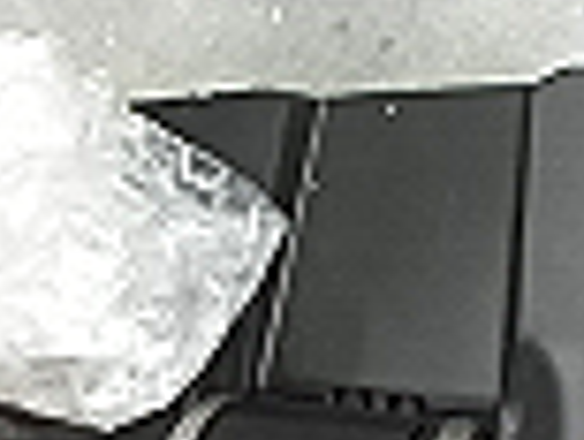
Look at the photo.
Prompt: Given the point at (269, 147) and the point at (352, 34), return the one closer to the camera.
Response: The point at (269, 147)

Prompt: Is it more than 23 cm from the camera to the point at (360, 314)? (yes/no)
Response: Yes

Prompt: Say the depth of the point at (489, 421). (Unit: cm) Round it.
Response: 36 cm

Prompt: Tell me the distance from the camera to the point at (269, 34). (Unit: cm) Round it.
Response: 88 cm

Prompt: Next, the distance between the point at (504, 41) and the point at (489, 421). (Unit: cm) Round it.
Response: 51 cm

